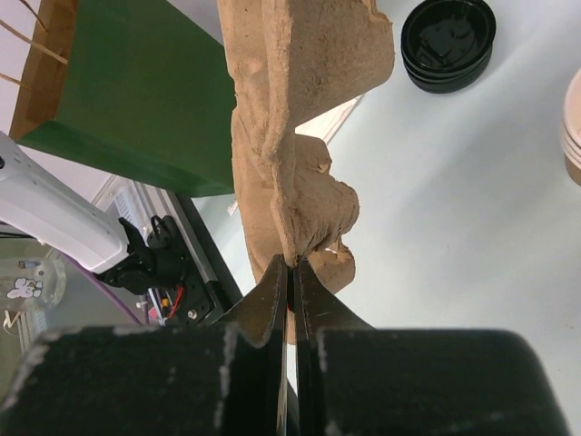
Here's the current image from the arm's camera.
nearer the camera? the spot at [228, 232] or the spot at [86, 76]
The spot at [86, 76]
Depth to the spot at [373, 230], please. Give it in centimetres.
~42.4 centimeters
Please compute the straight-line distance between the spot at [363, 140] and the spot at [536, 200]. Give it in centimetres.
~20.2 centimeters
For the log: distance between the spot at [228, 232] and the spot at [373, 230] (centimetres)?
~23.6 centimeters
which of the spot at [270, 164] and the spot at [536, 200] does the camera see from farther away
The spot at [536, 200]
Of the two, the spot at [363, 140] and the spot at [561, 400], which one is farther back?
The spot at [363, 140]
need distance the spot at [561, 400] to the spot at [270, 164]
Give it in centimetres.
~34.6 centimeters
